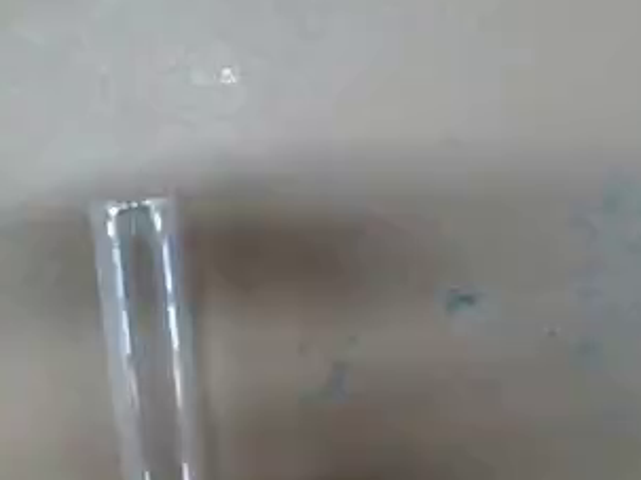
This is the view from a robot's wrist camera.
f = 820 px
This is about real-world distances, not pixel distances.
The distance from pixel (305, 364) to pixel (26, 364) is 62 millimetres.
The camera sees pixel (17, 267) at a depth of 174 millimetres.
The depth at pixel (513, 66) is 184 millimetres.
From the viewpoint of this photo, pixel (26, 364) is 176 millimetres away.
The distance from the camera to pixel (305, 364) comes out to 183 millimetres.
